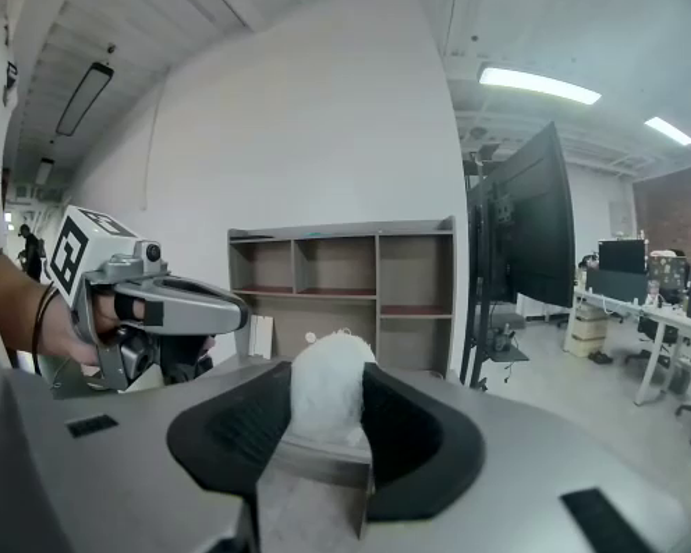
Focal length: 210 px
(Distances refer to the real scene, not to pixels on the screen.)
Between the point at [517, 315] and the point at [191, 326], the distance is 161.3 in.
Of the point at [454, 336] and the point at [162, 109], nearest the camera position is the point at [454, 336].
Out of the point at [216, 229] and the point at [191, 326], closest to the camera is the point at [191, 326].
